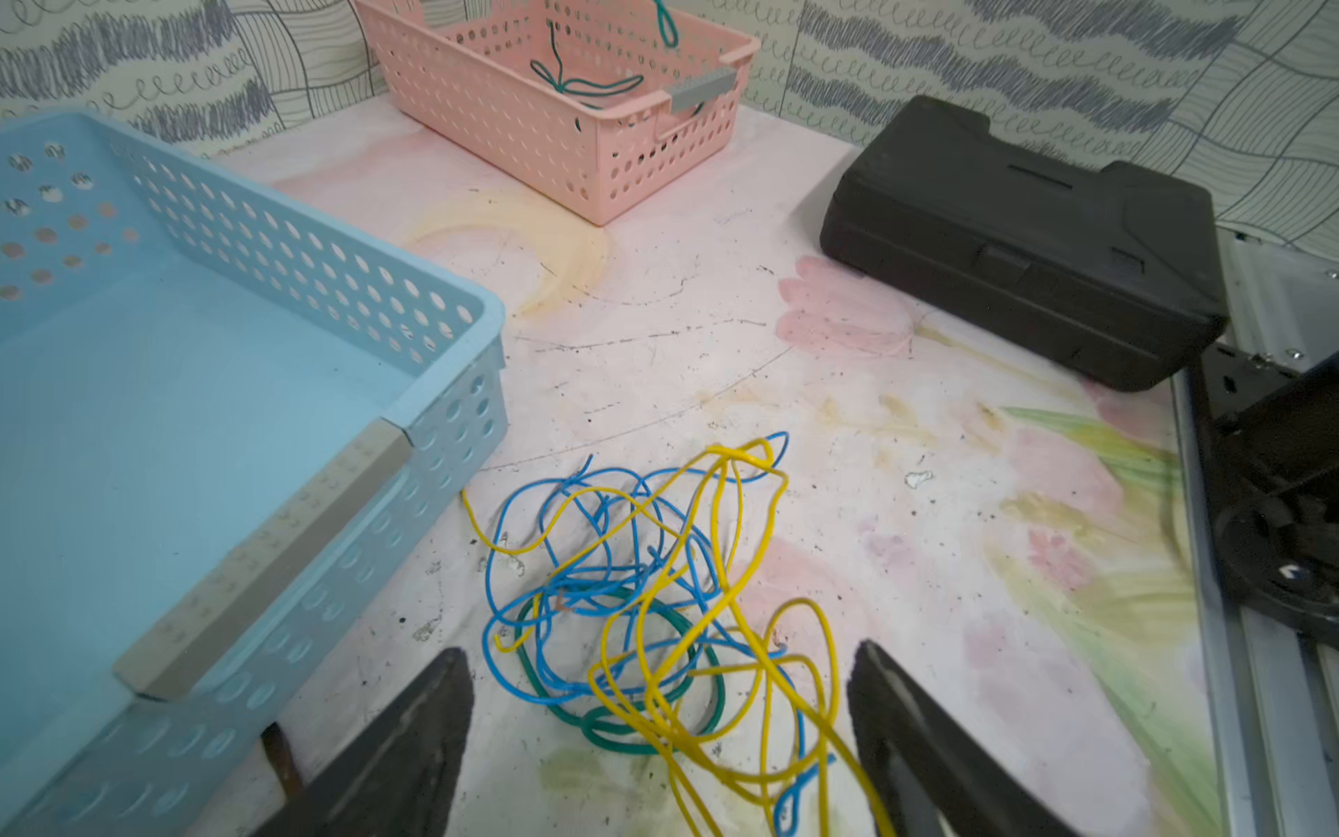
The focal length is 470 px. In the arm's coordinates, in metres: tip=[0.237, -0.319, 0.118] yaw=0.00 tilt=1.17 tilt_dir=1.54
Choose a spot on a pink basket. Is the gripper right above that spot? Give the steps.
Pink basket: at (597, 155)
Going straight down, the gripper lands at: (645, 745)
Offset right in the picture ≈ -0.040 m
Offset up in the picture ≈ 0.307 m
Picture right, in the arm's axes = (cos(yaw), sin(yaw)) = (cos(0.00), sin(0.00)) = (1.000, 0.000)
Picture up, in the arm's axes = (-sin(yaw), cos(yaw)) = (0.000, 1.000)
Move = offset right × picture right + offset up × picture up = -0.040 × (1.000, 0.000) + 0.307 × (0.000, 1.000) = (-0.040, 0.307) m
New position = tip + move = (0.237, -0.319) + (-0.040, 0.307) = (0.197, -0.012) m
Distance to move = √((-0.040)² + 0.307²) = 0.310 m
Lined up (within 0.02 m)? 0.310 ≥ 0.02, so no
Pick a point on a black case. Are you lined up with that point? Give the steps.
Black case: at (1062, 254)
Going straight down, the gripper lands at: (645, 745)
Offset right in the picture ≈ 0.247 m
Offset up in the picture ≈ 0.226 m
Picture right, in the arm's axes = (cos(yaw), sin(yaw)) = (cos(0.00), sin(0.00)) = (1.000, 0.000)
Picture up, in the arm's axes = (-sin(yaw), cos(yaw)) = (0.000, 1.000)
Move = offset right × picture right + offset up × picture up = 0.247 × (1.000, 0.000) + 0.226 × (0.000, 1.000) = (0.247, 0.226) m
New position = tip + move = (0.237, -0.319) + (0.247, 0.226) = (0.484, -0.093) m
Distance to move = √(0.247² + 0.226²) = 0.335 m
Lined up (within 0.02 m)? 0.335 ≥ 0.02, so no
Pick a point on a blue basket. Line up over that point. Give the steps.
Blue basket: at (253, 413)
Going straight down, the gripper lands at: (645, 745)
Offset right in the picture ≈ -0.205 m
Offset up in the picture ≈ 0.132 m
Picture right, in the arm's axes = (cos(yaw), sin(yaw)) = (cos(0.00), sin(0.00)) = (1.000, 0.000)
Picture up, in the arm's axes = (-sin(yaw), cos(yaw)) = (0.000, 1.000)
Move = offset right × picture right + offset up × picture up = -0.205 × (1.000, 0.000) + 0.132 × (0.000, 1.000) = (-0.205, 0.132) m
New position = tip + move = (0.237, -0.319) + (-0.205, 0.132) = (0.032, -0.187) m
Distance to move = √((-0.205)² + 0.132²) = 0.244 m
Lined up already (within 0.02 m)? 0.244 ≥ 0.02, so no
